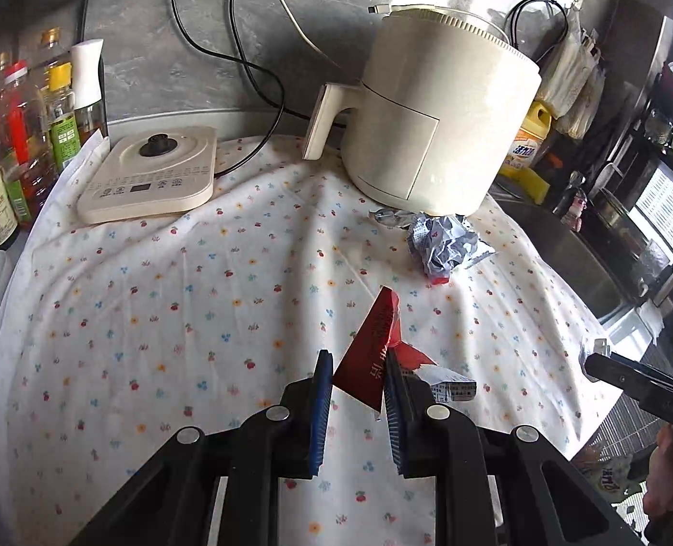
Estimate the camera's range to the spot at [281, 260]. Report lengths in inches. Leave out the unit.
10.7
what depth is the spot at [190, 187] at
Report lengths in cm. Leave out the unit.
28.0
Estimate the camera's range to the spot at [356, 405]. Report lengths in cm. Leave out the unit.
19.0
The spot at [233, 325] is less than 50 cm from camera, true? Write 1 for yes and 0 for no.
1
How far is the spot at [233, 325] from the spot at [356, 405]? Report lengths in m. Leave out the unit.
0.109
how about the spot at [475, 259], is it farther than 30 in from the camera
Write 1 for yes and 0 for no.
0
